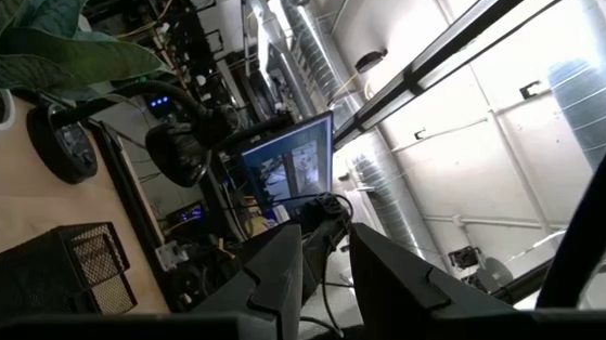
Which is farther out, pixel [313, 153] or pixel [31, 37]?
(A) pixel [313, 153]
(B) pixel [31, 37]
(A) pixel [313, 153]

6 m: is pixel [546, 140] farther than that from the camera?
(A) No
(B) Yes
(A) No

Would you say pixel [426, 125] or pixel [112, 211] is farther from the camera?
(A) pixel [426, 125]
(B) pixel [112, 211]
(A) pixel [426, 125]

